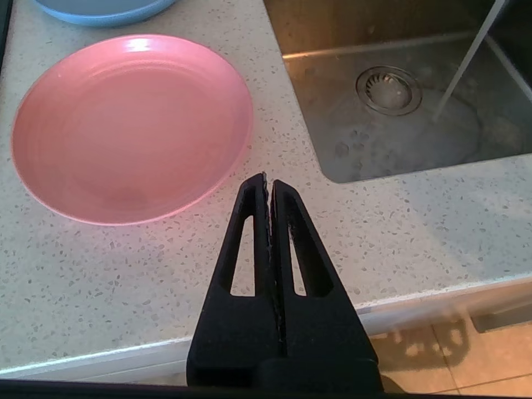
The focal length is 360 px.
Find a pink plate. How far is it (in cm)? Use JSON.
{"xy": [131, 131], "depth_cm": 34.2}
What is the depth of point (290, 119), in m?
0.346
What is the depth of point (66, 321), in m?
0.260
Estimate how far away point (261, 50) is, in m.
0.384
